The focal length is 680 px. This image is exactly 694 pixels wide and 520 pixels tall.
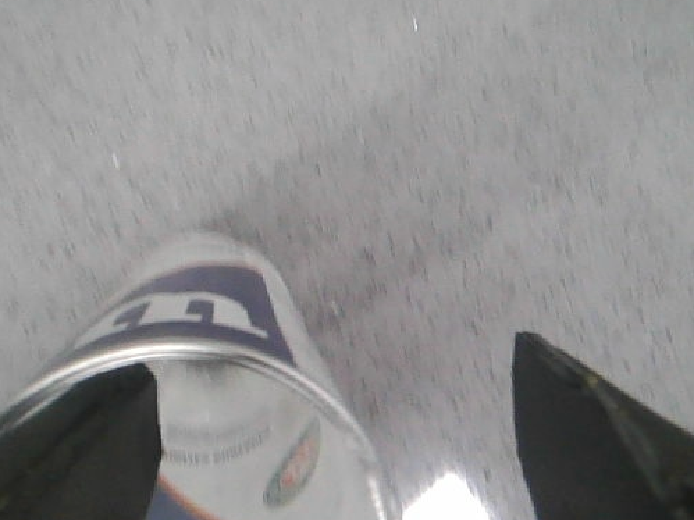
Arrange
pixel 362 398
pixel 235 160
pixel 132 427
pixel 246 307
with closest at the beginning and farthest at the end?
pixel 132 427 → pixel 246 307 → pixel 362 398 → pixel 235 160

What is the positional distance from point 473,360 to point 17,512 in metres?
0.27

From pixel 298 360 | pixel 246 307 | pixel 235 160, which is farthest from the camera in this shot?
pixel 235 160

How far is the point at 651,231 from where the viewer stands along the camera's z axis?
345 millimetres

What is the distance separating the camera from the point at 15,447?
0.262 ft

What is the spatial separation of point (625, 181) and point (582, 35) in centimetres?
8.5

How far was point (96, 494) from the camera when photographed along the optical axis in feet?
0.29

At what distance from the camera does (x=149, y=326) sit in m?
0.15

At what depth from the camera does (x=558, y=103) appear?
1.180ft

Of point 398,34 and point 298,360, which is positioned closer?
point 298,360

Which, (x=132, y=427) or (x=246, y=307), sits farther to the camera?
(x=246, y=307)

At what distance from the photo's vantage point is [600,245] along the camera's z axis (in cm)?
34.2

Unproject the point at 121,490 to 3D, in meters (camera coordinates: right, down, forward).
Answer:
(-0.031, 0.032, 0.096)

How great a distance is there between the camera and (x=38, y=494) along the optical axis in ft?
0.24

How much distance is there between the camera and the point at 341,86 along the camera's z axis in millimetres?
353

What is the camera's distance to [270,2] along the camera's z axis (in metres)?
0.36

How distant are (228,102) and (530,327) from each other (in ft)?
0.61

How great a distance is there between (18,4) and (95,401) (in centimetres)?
32.9

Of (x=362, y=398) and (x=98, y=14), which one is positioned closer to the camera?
(x=362, y=398)

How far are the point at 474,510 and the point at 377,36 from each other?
0.24m

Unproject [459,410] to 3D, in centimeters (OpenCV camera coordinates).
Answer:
(5.1, 6.9, 31.6)

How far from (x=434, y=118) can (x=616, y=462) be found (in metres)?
0.29

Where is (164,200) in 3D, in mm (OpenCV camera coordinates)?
(-89, -29, 331)
